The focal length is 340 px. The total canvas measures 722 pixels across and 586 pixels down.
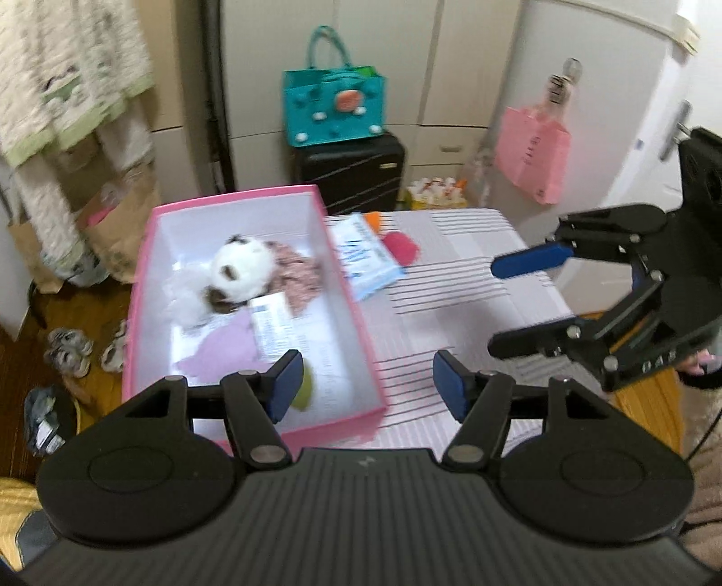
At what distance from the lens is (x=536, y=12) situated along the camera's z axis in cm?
82.5

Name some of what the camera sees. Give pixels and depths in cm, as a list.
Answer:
- purple plush (224,349): 32.1 cm

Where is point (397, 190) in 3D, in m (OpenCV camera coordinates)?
(0.112, -0.294, 1.107)

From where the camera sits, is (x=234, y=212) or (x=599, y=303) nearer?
(x=234, y=212)

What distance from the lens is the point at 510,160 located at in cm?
108.6

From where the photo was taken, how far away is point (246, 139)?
3.308 feet

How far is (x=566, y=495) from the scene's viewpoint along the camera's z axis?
0.132 feet

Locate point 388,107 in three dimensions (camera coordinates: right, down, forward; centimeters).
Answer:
(8.6, -60.6, 108.7)

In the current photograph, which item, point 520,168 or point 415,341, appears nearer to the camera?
point 415,341

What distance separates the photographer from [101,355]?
2.950 feet

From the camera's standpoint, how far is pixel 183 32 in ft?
2.534

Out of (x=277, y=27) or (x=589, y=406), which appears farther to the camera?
(x=277, y=27)

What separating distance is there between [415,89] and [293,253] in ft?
3.077

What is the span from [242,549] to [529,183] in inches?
47.22

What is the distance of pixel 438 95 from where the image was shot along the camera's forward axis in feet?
3.612

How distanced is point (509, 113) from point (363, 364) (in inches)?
44.12

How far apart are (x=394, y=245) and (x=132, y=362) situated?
34.3cm

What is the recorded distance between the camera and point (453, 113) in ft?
3.871
